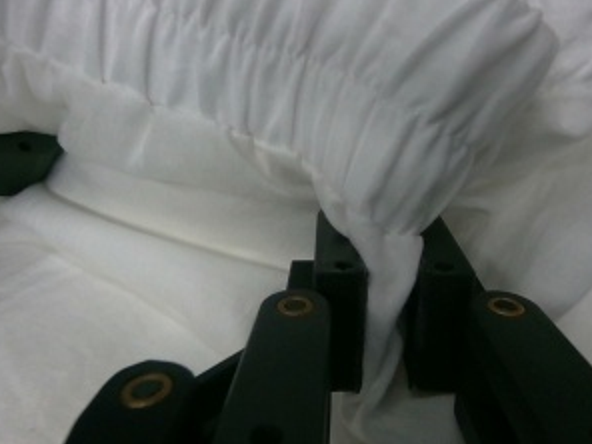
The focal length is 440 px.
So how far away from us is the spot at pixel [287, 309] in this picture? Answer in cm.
7.1 centimeters

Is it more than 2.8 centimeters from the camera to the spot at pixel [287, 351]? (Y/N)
Y

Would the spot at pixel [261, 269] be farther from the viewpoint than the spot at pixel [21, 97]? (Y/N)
Y

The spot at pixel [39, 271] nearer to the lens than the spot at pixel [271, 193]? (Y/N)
N

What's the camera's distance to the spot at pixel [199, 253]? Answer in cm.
12.1 centimeters

